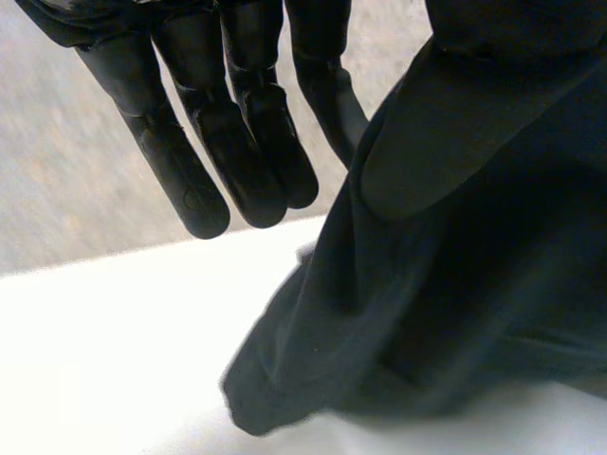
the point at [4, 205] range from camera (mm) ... 546
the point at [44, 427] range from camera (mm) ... 233
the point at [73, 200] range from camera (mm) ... 574
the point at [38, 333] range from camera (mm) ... 358
